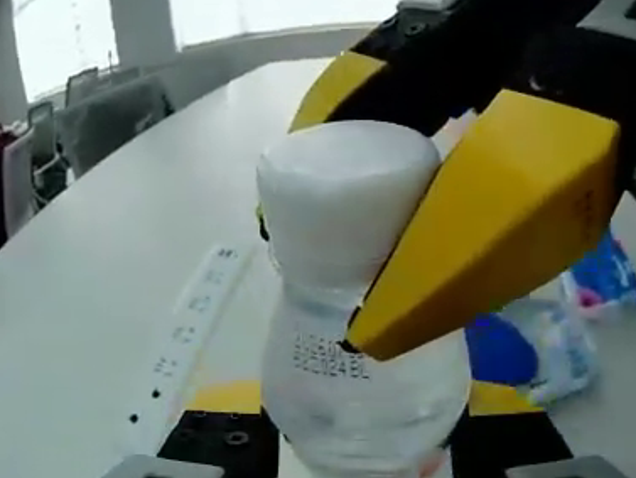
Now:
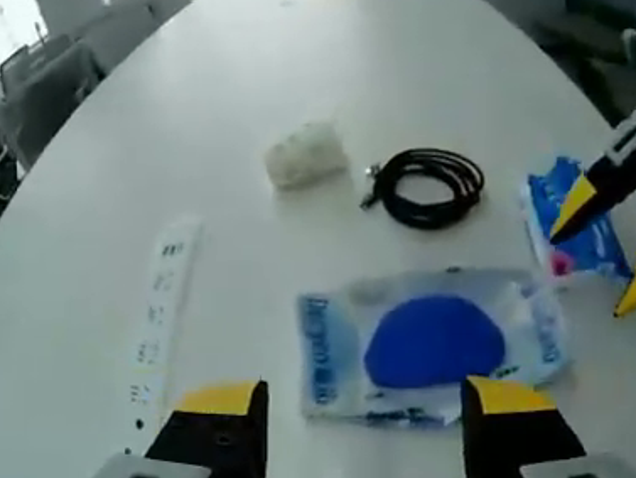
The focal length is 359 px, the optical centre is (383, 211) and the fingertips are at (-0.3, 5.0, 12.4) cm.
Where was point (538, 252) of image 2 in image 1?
[567, 288]
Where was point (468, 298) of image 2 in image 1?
[508, 321]
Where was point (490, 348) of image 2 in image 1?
[525, 357]
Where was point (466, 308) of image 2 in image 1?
[505, 329]
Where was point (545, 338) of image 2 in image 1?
[576, 352]
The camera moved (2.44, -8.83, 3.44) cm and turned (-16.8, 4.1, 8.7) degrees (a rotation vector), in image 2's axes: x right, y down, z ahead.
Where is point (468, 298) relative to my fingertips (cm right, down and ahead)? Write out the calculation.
In image 1: (508, 321)
Lens distortion: significant, but it mostly cancels in the depth
Corrected for the turn = (508, 321) rotated by (16.8, -4.1, -8.7) degrees = (482, 195)
Shift in y = 195 - 298 = -103 px
Pixels from centre = 195 - 211 = -16 px
Depth = (focal length * move down - pixels from centre * move ahead) / shift = (359 * (-8.83) - (-16) * 3.44) / (-103) = (-3169.97 - (-55.04)) / (-103) = -3114.93 / (-103) = 30.2 cm
Right of the camera ~ 7.4 cm
Down from the camera ~ 7.6 cm
Offset = (right, down, depth) - fingertips = (7.4, 7.6, 30.2) - (-0.3, 5.0, 12.4) = (7.7, 2.6, 17.8) cm
Between the fingers? no
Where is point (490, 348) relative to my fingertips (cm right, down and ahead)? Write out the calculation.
In image 1: (525, 357)
Lens distortion: significant, but it mostly cancels in the depth
Corrected for the turn = (525, 357) rotated by (16.8, -4.1, -8.7) degrees = (499, 224)
Shift in y = 224 - 348 = -124 px
Pixels from centre = 224 - 211 = 13 px
Depth = (focal length * move down - pixels from centre * move ahead) / shift = (359 * (-8.83) - 13 * 3.44) / (-124) = (-3169.97 - 44.72) / (-124) = -3214.69 / (-124) = 25.9 cm
Right of the camera ~ 8.4 cm
Down from the camera ~ 10.8 cm
Offset = (right, down, depth) - fingertips = (8.4, 10.8, 25.9) - (-0.3, 5.0, 12.4) = (8.7, 5.8, 13.5) cm
Between the fingers? no
